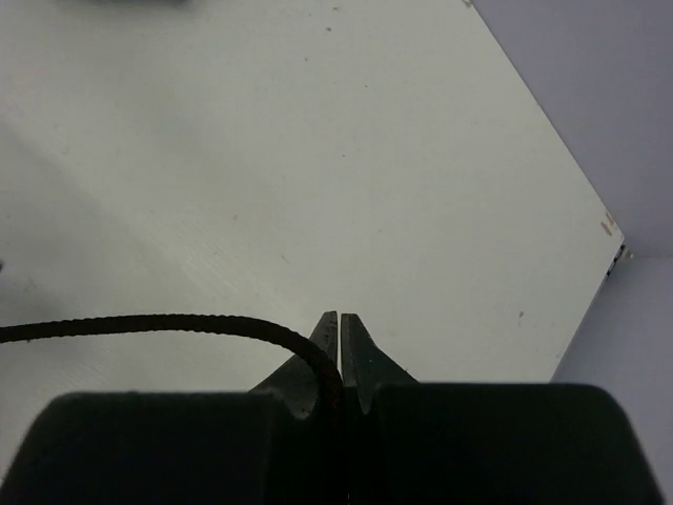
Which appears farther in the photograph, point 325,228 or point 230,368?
point 325,228

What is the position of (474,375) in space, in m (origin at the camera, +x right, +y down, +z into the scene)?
(0.165, 0.149, 0.512)

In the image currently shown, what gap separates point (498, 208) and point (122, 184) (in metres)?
0.439

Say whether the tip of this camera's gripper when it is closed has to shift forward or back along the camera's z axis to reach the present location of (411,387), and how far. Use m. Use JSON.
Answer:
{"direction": "back", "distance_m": 0.113}

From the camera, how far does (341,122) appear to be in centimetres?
44.4

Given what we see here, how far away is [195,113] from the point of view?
377 mm

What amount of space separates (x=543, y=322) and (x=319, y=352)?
556 mm

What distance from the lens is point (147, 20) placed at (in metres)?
0.362

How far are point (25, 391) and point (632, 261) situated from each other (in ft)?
2.715

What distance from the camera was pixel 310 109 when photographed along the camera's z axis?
429 millimetres

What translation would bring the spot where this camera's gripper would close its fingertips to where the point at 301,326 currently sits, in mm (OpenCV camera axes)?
(-38, 48, 265)

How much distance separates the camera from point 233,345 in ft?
1.257

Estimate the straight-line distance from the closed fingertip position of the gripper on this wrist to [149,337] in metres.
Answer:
0.264

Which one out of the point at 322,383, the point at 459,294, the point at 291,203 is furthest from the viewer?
the point at 459,294

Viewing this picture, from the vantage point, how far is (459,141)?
1.699 feet

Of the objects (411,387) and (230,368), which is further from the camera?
(230,368)

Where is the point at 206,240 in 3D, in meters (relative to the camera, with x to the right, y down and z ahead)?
(-0.123, -0.014, 0.377)

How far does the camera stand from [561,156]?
607 mm

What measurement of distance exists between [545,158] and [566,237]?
12.0cm

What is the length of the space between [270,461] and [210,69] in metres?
0.415

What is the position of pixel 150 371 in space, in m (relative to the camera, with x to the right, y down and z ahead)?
(-0.163, 0.099, 0.351)

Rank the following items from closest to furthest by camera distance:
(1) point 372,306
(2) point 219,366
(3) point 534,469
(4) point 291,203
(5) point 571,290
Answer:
(3) point 534,469 → (2) point 219,366 → (4) point 291,203 → (1) point 372,306 → (5) point 571,290

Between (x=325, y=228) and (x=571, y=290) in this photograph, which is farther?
(x=571, y=290)

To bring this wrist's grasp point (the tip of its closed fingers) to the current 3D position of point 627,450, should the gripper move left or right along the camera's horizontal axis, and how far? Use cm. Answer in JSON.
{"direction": "right", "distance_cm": 2.4}

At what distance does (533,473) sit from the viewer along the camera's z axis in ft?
0.099

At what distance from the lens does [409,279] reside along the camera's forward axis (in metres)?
0.474

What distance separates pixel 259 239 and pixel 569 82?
1.505 ft
